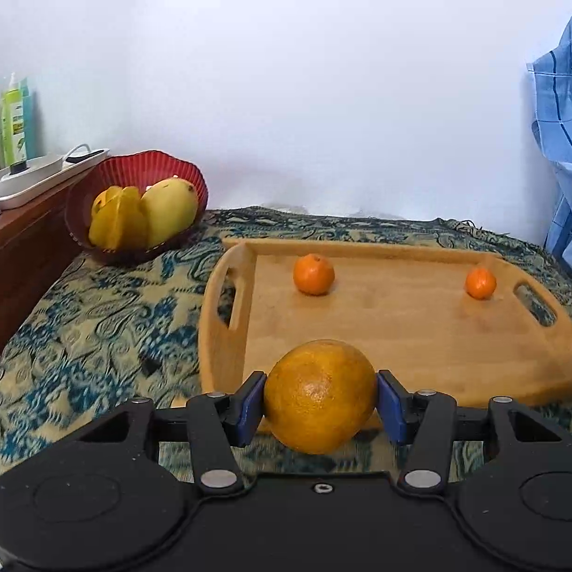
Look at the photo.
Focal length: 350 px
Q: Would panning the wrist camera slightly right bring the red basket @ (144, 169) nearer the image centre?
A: no
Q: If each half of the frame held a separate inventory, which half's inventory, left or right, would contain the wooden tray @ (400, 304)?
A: right
